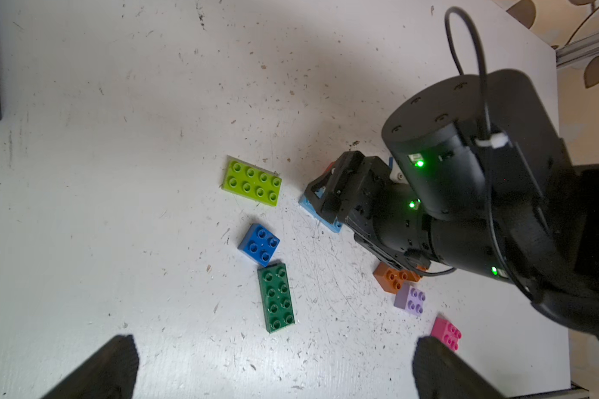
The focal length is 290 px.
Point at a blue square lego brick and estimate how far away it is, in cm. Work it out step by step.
Pixel: (258, 245)
Edges: (245, 235), (273, 253)
Size in the image = sqrt((273 - 245)^2 + (253 - 235)^2) = 33 px
Actual size ≈ 3.6 cm
Distance from the camera = focal length * actual size / size in the image = 290 * 3.6 / 33 = 31.6 cm
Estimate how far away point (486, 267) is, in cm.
18.6
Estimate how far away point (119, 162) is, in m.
0.27
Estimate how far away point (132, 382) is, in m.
0.09
